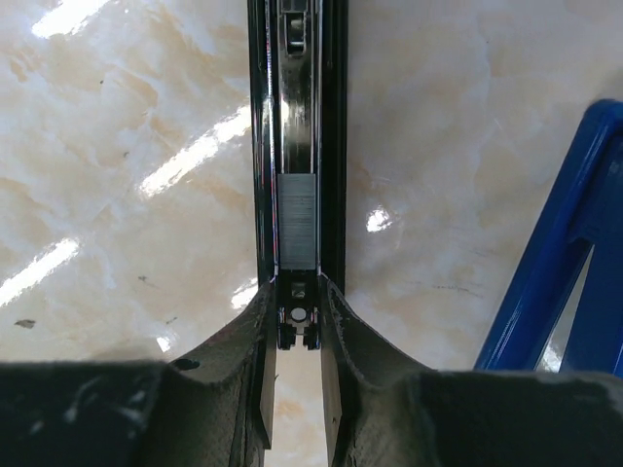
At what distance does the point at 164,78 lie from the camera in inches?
5.37

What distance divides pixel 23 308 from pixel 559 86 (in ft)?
0.79

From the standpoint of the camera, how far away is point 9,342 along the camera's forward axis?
0.597 feet

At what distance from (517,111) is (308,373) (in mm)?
143

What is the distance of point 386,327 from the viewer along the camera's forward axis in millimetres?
173

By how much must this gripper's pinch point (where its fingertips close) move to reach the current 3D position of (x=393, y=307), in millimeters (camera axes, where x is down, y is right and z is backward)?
(11, 40, -20)

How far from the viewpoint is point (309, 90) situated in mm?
119

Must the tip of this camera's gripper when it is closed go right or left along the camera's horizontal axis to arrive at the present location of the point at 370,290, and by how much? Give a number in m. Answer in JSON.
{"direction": "right", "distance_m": 0.029}

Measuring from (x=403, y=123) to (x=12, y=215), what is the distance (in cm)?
16.3

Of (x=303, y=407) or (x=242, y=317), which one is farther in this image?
(x=303, y=407)

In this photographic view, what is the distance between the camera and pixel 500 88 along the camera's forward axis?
0.14 meters

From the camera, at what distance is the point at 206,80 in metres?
0.14

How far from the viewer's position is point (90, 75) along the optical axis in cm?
13.7

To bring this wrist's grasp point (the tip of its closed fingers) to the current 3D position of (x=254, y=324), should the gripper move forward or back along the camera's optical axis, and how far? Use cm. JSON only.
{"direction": "back", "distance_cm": 5.3}

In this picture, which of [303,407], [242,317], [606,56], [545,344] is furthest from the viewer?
[303,407]

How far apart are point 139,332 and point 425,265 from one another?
0.13 metres

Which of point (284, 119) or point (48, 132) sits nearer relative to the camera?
point (284, 119)

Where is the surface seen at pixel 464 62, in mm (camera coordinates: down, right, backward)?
(-61, 54, -132)

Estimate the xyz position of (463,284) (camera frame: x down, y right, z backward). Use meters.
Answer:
(0.021, 0.066, -0.164)

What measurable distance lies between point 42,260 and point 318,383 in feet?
0.45

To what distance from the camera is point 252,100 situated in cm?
13.2

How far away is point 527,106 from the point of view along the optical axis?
5.39 inches

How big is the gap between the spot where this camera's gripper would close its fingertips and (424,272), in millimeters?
54

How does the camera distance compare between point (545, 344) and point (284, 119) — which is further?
point (545, 344)

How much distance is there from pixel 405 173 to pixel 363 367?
0.10 meters

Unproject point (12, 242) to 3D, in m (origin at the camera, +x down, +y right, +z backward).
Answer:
(0.003, -0.129, -0.162)

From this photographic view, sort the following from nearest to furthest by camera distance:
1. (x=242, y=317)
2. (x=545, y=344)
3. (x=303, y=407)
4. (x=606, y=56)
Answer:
(x=242, y=317)
(x=606, y=56)
(x=545, y=344)
(x=303, y=407)
